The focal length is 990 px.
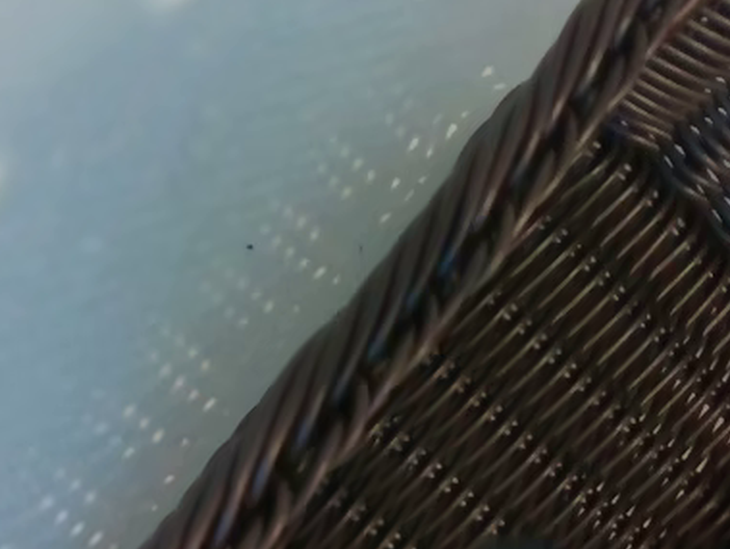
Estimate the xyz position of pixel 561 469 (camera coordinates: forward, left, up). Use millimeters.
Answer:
(282, -56, -55)

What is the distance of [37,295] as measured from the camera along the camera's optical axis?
251 mm

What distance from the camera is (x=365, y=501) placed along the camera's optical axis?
0.264 m

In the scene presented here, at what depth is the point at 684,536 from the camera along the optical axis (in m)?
0.297

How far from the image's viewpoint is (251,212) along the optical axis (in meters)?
0.268

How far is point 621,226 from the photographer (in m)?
0.283

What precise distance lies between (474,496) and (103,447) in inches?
3.94

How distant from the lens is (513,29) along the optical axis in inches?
11.39

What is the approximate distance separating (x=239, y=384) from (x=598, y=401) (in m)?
0.102

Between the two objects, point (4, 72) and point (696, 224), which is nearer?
point (4, 72)

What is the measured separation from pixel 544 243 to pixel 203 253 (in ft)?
0.306

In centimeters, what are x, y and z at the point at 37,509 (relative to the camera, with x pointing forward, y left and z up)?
(25.5, 8.3, -5.9)

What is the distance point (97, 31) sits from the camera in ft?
0.825

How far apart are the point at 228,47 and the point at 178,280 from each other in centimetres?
6.3

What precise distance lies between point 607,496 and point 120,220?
15.7 centimetres

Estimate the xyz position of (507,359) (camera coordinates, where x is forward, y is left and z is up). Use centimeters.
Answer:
(27.4, -3.9, -2.3)

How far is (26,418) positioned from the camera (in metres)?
0.252

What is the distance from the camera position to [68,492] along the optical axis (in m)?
0.257

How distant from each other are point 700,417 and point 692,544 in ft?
0.125
